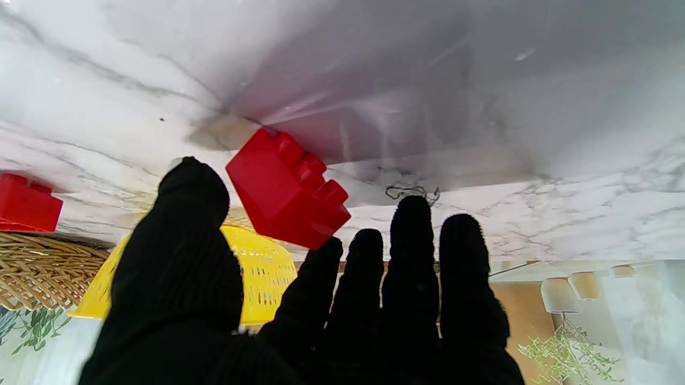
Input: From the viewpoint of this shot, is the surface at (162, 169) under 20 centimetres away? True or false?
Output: true
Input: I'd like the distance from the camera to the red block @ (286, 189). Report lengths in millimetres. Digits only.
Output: 87
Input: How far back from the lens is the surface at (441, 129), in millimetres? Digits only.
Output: 94
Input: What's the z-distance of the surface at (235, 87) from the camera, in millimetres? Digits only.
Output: 78
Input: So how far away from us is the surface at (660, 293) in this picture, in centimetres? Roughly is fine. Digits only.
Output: 60
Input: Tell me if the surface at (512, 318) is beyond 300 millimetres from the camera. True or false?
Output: true
